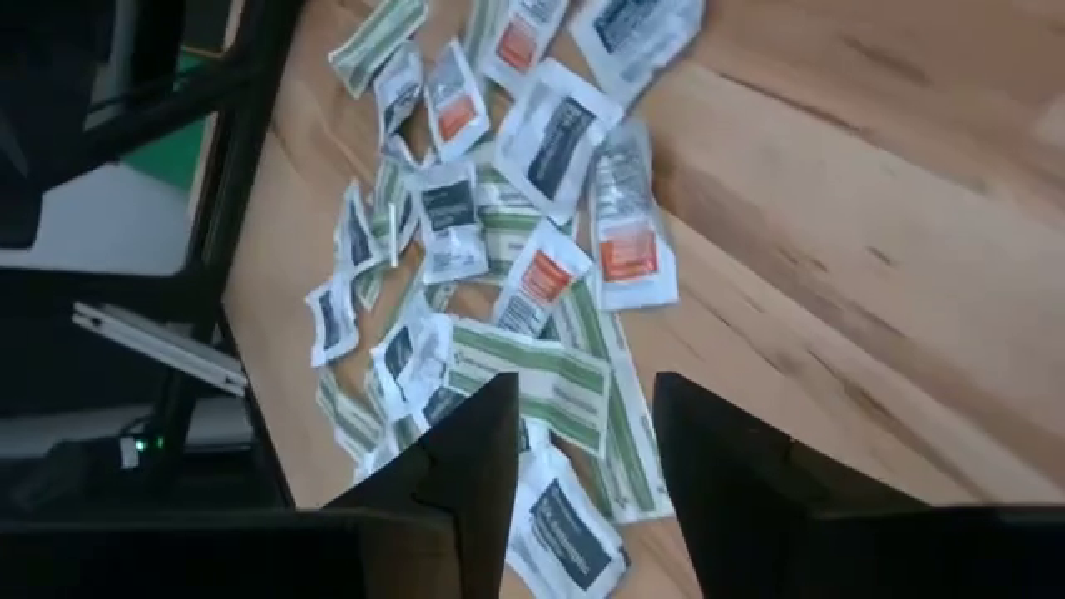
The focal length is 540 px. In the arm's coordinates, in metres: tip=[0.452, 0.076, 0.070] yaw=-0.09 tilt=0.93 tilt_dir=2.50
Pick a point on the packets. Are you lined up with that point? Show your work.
Packets: at (549, 133)
Spot straight below the gripper: (758, 374)
Error right in the picture ≈ -0.079 m
Error up in the picture ≈ 0.091 m
Picture right, in the arm's axes = (cos(yaw), sin(yaw)) = (cos(-0.09), sin(-0.09)) = (0.996, -0.090)
Picture up, in the arm's axes = (-sin(yaw), cos(yaw)) = (0.090, 0.996)
Move = error right · picture right + error up · picture up = -0.079 · (0.996, -0.090) + 0.091 · (0.090, 0.996) = (-0.070, 0.098) m
New position = tip + move = (0.452, 0.076) + (-0.070, 0.098) = (0.382, 0.174) m
Length of the move = √((-0.070)² + 0.098²) = 0.120 m
Lined up (within 0.02 m)? 0.120 ≥ 0.02, so no
